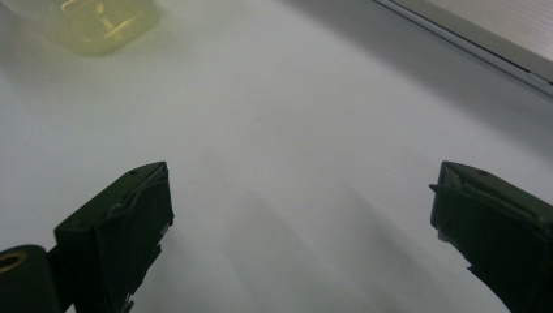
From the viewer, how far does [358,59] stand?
0.17 m

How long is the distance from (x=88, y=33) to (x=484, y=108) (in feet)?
0.81

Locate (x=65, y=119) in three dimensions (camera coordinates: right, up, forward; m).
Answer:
(-0.115, 0.020, 0.154)

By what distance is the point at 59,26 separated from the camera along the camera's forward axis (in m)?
0.19

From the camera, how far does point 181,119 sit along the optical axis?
0.15 metres

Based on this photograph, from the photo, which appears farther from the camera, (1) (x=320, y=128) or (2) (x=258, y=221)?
(1) (x=320, y=128)

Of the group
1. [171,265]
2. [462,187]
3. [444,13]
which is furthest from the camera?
[444,13]

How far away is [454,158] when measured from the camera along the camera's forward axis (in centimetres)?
13.7

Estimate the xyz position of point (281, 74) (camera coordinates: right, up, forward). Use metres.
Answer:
(0.003, 0.048, 0.166)

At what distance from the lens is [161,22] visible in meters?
0.19

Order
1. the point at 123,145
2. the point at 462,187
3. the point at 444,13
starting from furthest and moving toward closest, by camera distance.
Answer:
the point at 444,13 > the point at 123,145 > the point at 462,187

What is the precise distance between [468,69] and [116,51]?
21.5 centimetres

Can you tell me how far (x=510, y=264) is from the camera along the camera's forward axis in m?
0.06

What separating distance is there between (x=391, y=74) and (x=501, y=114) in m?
0.06

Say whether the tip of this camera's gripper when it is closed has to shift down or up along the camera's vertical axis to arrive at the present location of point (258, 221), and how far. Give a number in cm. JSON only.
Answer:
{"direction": "down", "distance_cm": 2.2}

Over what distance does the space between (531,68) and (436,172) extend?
8.3 centimetres

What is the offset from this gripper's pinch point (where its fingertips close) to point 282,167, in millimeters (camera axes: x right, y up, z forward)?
(-6, 1, 25)

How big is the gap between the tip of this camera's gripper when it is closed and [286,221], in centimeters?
2.5

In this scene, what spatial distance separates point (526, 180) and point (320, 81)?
110 millimetres

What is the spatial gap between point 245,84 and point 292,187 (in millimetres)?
69

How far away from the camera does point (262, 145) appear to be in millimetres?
143

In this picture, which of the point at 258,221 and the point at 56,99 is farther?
the point at 56,99

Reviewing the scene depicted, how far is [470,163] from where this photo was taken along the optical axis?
0.14 meters

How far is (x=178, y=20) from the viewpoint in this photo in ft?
0.63

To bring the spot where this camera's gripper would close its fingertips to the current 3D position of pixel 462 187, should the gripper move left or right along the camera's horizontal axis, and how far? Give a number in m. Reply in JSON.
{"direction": "right", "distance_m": 0.042}

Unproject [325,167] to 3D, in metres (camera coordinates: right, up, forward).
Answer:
(0.024, -0.005, 0.136)

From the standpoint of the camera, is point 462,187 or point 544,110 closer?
point 462,187
